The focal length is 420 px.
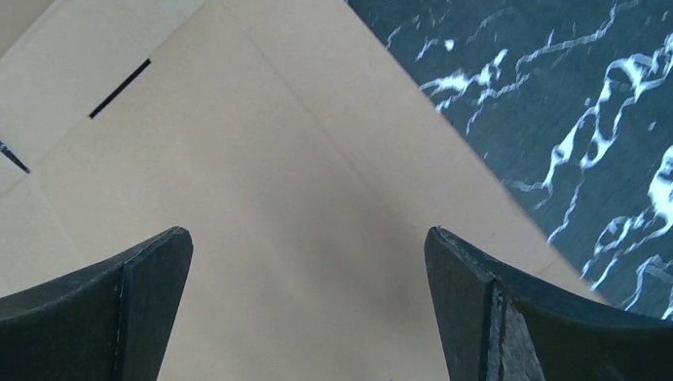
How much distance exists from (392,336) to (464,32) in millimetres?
199

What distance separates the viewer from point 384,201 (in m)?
0.268

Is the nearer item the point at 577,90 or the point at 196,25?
the point at 577,90

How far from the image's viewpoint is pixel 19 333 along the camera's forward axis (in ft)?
0.213

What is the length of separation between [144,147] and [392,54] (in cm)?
18.0

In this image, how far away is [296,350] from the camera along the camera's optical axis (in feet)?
0.863

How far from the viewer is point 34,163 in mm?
295

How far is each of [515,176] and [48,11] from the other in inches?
13.54

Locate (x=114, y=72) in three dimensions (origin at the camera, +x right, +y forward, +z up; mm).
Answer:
(-159, 296, 85)

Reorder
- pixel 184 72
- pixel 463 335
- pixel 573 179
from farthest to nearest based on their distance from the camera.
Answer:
1. pixel 184 72
2. pixel 573 179
3. pixel 463 335

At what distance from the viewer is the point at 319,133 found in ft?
0.908

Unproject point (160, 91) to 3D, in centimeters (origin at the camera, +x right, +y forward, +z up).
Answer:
(-12.4, 29.1, 7.0)

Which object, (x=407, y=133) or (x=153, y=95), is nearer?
(x=407, y=133)

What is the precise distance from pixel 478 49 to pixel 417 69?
1.62 inches

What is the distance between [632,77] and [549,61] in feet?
0.163

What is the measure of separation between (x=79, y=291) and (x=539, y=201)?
24.8cm

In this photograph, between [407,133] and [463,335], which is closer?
[463,335]

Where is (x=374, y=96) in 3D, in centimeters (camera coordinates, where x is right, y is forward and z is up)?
(2.5, 27.6, 6.1)

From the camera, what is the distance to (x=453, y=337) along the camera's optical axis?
0.121 metres

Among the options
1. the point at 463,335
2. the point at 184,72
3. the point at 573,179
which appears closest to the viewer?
the point at 463,335

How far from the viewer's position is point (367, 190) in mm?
270

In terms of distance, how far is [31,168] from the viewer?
11.59 inches

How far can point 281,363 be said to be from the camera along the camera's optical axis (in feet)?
0.863
